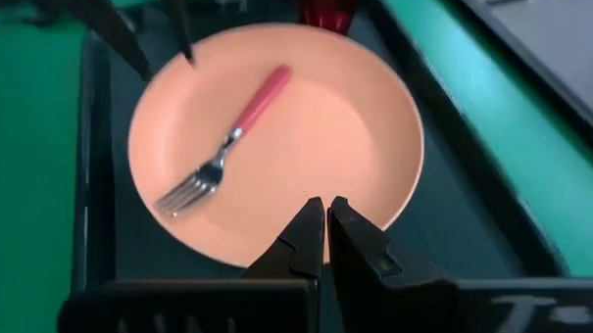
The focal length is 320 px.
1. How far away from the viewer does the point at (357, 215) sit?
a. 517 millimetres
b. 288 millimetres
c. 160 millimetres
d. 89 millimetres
d.
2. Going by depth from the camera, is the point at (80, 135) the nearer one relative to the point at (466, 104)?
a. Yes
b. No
a.
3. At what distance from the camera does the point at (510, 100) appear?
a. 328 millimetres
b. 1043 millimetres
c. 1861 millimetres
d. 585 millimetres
a.
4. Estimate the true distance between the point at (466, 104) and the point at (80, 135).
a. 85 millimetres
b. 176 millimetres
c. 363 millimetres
c.
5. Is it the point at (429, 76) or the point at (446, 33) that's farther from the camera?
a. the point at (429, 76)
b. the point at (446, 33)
b.
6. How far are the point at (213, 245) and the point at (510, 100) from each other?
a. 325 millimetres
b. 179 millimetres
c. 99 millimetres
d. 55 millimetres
a.
